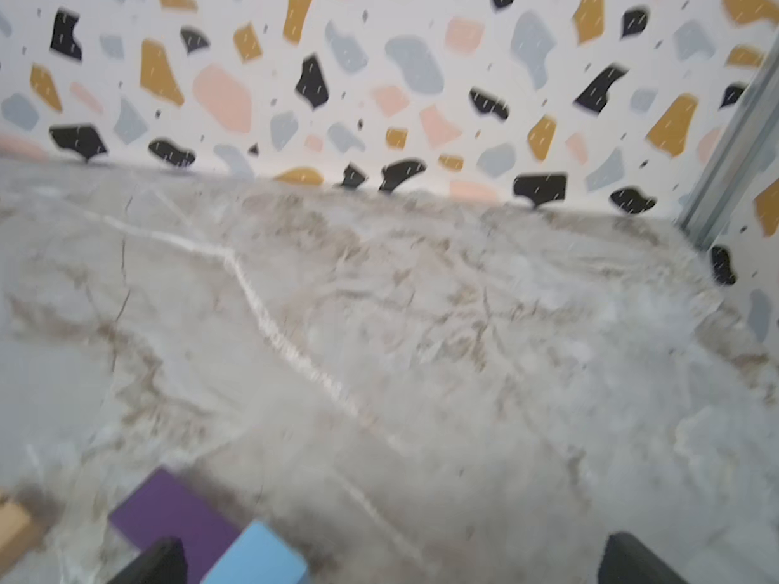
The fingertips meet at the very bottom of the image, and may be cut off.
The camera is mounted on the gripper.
**What translation, sideways and vertical only, points the jaws at the light blue cube at <257, 579>? A rough figure will do.**
5 centimetres left; 7 centimetres down.

**In the left-right direction, how far is the purple brick at <165, 510> from the fingers? A rough figure will do.**
10 centimetres left.

**How far to go forward till I'm level with the purple brick at <165, 510>? A rough figure will do.**
7 centimetres.

